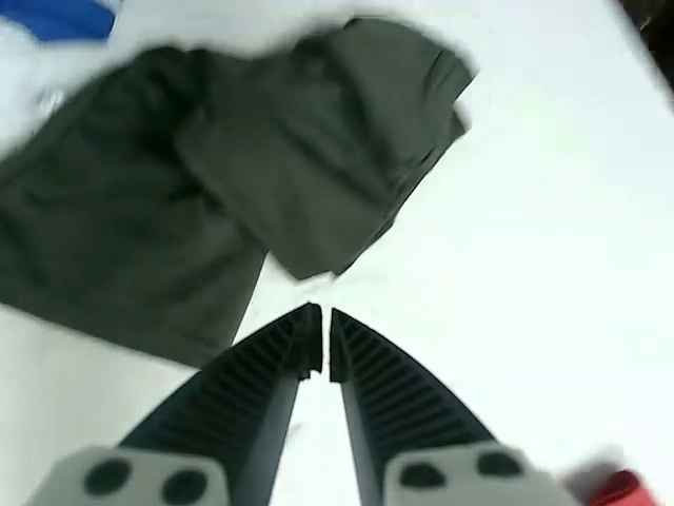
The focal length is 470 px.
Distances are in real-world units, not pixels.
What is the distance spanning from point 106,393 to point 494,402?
0.239 metres

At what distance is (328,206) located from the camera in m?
0.291

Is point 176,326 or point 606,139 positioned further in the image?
point 606,139

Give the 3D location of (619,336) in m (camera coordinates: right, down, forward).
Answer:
(0.195, 0.060, 0.343)

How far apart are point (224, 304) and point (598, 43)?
32.2cm

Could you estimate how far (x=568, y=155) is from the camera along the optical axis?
1.112ft

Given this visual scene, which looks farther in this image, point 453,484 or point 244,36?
point 244,36

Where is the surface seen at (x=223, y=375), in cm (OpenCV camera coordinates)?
(-2.7, 2.7, 10.3)

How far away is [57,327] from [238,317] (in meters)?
0.096

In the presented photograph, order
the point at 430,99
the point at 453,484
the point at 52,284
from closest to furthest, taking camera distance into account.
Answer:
the point at 453,484
the point at 52,284
the point at 430,99

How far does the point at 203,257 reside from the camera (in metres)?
0.276

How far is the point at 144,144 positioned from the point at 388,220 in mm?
151

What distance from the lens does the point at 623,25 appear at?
353 millimetres

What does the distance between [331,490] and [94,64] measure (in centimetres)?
28.7

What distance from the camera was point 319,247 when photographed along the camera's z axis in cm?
29.1

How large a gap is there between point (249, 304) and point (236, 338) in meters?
0.022

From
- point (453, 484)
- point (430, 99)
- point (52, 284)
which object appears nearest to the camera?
point (453, 484)

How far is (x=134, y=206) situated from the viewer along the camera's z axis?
27.1cm

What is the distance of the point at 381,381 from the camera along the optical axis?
0.340 ft

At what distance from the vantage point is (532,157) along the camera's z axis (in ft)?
1.089

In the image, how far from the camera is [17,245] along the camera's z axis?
0.846ft

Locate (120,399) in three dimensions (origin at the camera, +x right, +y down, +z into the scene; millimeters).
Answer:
(-128, 82, 268)

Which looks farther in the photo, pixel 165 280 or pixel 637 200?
pixel 637 200
